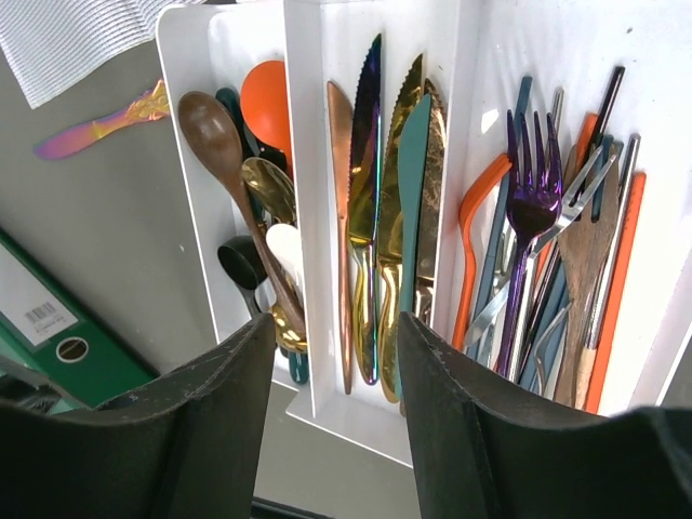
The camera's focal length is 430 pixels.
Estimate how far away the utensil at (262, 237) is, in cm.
25.6
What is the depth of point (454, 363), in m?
0.098
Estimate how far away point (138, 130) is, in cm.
31.5
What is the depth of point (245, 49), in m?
0.239
